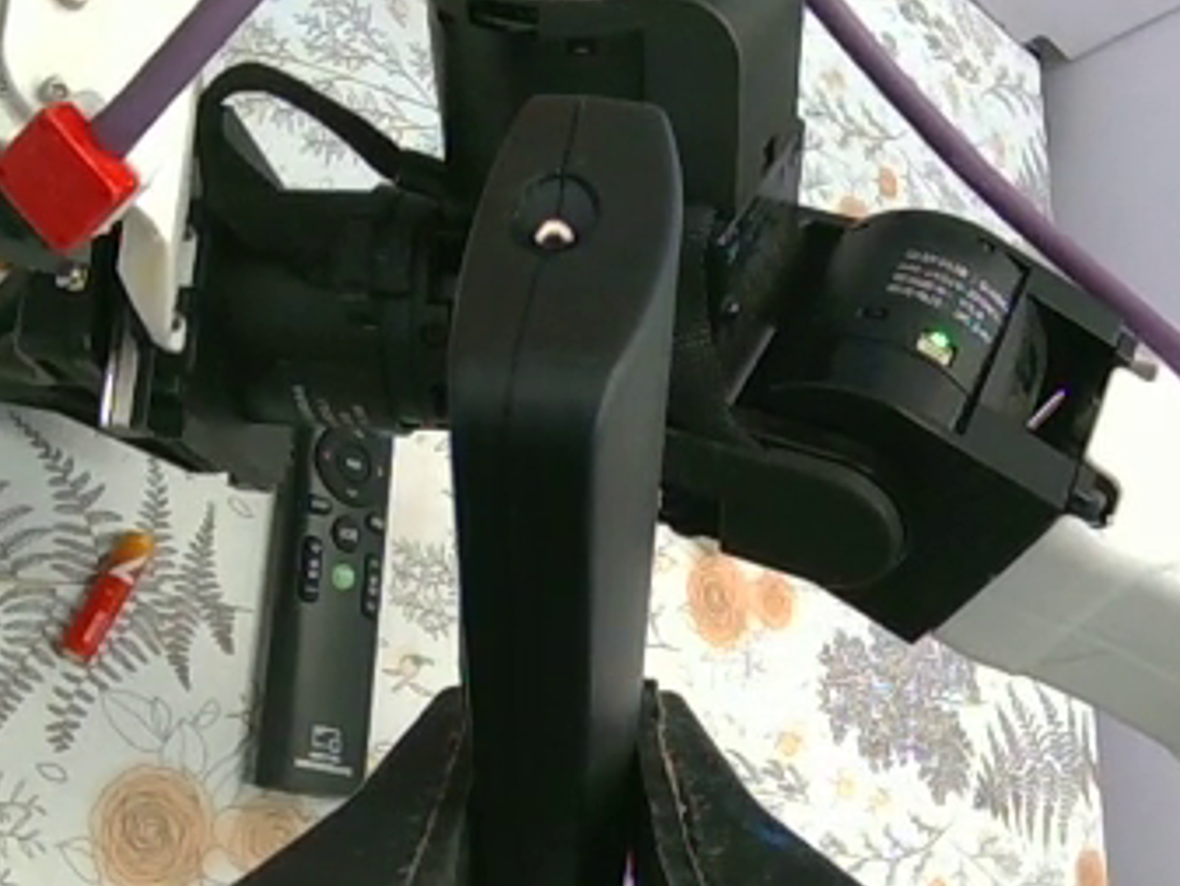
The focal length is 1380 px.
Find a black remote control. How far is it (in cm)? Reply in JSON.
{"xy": [327, 562], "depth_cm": 45.3}
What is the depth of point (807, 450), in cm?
27.6
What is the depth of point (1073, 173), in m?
1.012
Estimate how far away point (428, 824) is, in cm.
10.2
